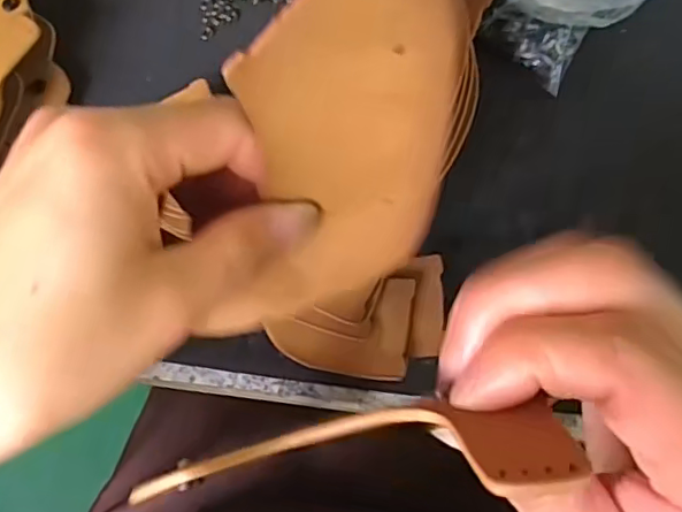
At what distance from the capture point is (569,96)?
307mm

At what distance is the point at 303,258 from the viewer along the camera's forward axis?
0.20 metres

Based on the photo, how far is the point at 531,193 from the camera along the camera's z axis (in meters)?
0.30

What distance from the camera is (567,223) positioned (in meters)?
0.29

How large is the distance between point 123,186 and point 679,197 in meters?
0.25

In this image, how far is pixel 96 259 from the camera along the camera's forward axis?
136mm

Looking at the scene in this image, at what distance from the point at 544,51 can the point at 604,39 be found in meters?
0.03

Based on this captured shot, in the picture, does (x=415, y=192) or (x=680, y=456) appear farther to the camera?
(x=415, y=192)

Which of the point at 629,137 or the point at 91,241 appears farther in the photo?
the point at 629,137

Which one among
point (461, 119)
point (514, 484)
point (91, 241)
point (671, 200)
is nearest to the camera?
point (514, 484)

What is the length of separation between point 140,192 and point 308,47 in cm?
5.0

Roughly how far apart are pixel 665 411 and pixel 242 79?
10.9 centimetres

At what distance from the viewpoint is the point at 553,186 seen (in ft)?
0.98

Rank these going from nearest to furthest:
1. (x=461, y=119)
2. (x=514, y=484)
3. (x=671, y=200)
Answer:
(x=514, y=484) < (x=461, y=119) < (x=671, y=200)

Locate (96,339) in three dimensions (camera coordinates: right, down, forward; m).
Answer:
(-0.054, 0.018, 0.139)

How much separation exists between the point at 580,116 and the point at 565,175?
30mm

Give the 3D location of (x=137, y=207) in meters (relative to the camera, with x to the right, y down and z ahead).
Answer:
(-0.046, -0.011, 0.144)

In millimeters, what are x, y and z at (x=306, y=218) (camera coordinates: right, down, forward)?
(-10, -11, 183)

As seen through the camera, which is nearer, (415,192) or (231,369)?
(415,192)

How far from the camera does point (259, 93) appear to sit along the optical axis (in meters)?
0.15

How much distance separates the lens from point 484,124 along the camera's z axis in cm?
30.0

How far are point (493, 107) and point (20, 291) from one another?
231mm

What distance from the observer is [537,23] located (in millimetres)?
294
